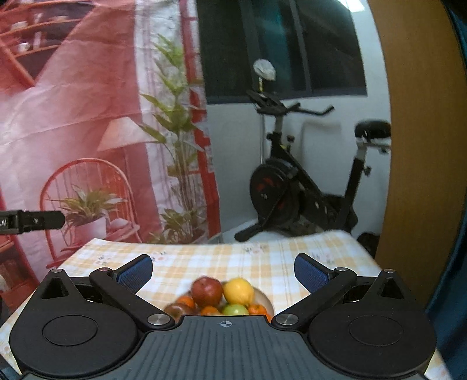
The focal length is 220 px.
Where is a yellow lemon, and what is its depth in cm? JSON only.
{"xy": [239, 292], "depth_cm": 36.5}
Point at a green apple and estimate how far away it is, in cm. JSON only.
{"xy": [234, 309], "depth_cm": 32.7}
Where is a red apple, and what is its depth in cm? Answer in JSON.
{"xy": [206, 289], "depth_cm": 36.9}
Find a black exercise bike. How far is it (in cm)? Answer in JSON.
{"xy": [289, 203], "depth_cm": 138.9}
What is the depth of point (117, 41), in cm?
64.6
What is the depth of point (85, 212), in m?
0.732
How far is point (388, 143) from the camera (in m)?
0.808
